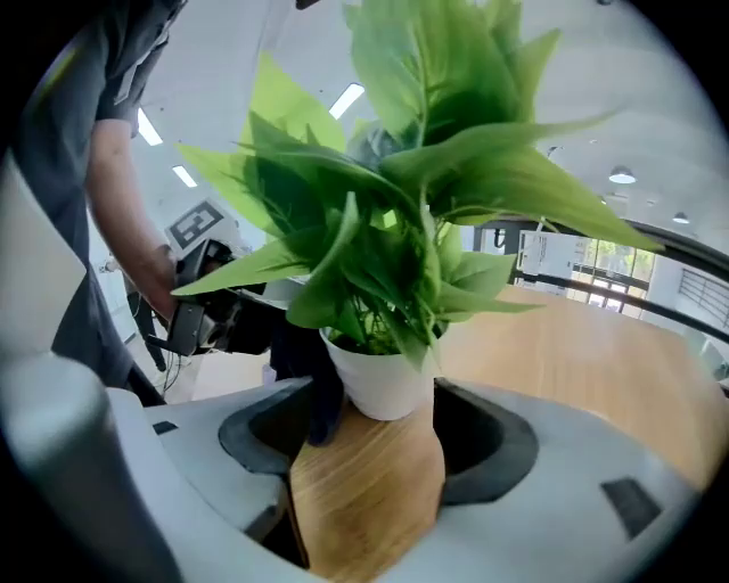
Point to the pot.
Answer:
[382,385]

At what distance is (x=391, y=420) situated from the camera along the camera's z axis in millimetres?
153
